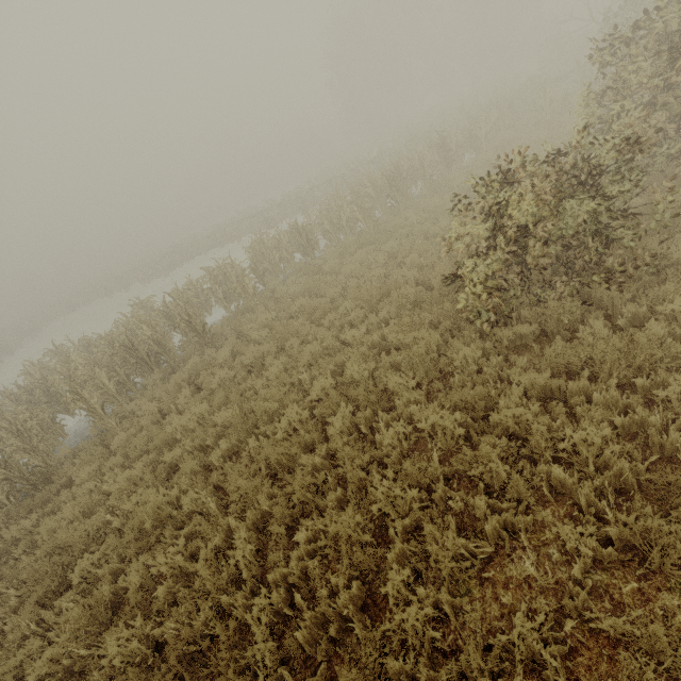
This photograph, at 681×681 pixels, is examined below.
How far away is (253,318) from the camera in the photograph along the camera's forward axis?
11.8 meters

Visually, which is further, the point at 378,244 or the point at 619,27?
the point at 619,27

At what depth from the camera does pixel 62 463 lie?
871cm

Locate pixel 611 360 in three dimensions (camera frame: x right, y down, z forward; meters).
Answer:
(3.45, 0.25, 4.34)

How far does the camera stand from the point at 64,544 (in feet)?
18.6

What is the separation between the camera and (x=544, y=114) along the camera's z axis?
52.4 feet

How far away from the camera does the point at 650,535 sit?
3062mm

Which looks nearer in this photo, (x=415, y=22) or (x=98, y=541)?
(x=98, y=541)

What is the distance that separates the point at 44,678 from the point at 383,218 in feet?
47.4

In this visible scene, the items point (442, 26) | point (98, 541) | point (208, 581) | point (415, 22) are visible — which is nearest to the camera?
point (208, 581)

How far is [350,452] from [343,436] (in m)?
0.49

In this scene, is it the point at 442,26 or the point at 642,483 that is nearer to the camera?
the point at 642,483

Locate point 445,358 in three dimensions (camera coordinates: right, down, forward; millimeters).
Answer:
(1724, 289, 5602)

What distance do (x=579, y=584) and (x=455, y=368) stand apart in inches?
132

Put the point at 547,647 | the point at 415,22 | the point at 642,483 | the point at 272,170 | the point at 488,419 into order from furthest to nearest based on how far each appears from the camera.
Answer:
the point at 272,170 → the point at 415,22 → the point at 488,419 → the point at 642,483 → the point at 547,647

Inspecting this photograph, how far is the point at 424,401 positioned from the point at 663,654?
3.27 meters

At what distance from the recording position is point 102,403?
28.8ft

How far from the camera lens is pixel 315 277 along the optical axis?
11.8 m

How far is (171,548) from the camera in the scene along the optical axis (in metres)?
4.71

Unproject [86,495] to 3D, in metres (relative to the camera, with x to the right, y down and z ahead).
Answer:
(-5.07, 3.09, 6.80)

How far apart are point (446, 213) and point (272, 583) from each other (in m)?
11.4

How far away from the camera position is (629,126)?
516 centimetres
